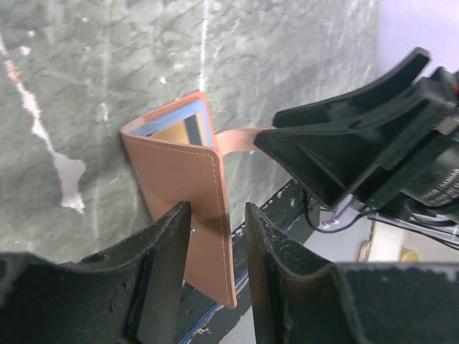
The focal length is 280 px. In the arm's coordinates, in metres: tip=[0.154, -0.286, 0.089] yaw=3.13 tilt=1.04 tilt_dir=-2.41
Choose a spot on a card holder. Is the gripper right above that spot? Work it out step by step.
Card holder: at (176, 172)
Going straight down, the gripper lands at: (145, 183)
Error right in the image: about -0.012 m, ignoring height (the point only appears right of the landing spot because of the viewpoint)
Error up in the image: about 0.018 m
Image right, in the arm's axes = (cos(yaw), sin(yaw)) = (cos(3.13), sin(3.13)) = (-1.000, 0.012)
Image up, in the arm's axes = (-sin(yaw), cos(yaw)) = (-0.012, -1.000)
Move = error right * image right + error up * image up = -0.012 * (-1.000, 0.012) + 0.018 * (-0.012, -1.000) = (0.012, -0.018) m
Goal = tip + move = (0.154, -0.286) + (0.012, -0.018) = (0.166, -0.304) m
Length of the move = sqrt(0.012^2 + (-0.018)^2) = 0.022 m
Lined up (within 0.02 m)? 0.022 >= 0.02, so no
